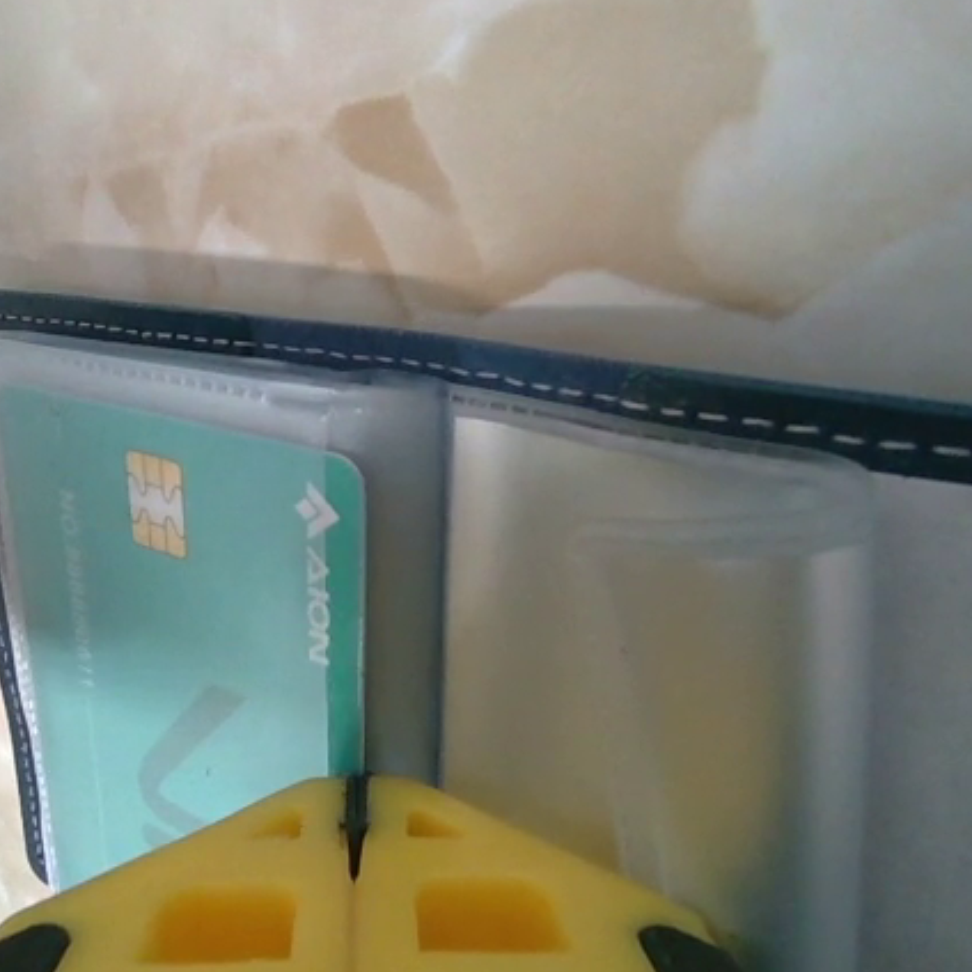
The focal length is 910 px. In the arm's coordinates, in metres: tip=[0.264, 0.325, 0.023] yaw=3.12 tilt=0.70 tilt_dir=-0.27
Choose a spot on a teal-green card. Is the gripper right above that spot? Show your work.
Teal-green card: at (182, 555)
Where the gripper would land: (428, 771)
Gap right in the image: about -0.023 m
Gap up in the image: about 0.026 m
Image right, in the arm's axes = (cos(yaw), sin(yaw)) = (cos(3.12), sin(3.12)) = (-1.000, 0.022)
Image up, in the arm's axes = (-sin(yaw), cos(yaw)) = (-0.022, -1.000)
Move = gap right * image right + gap up * image up = -0.023 * (-1.000, 0.022) + 0.026 * (-0.022, -1.000) = (0.022, -0.027) m
Goal = tip + move = (0.264, 0.325) + (0.022, -0.027) = (0.286, 0.298) m
Length of the move = sqrt(0.022^2 + (-0.027)^2) = 0.035 m
Lined up (within 0.02 m)? 0.035 >= 0.02, so no
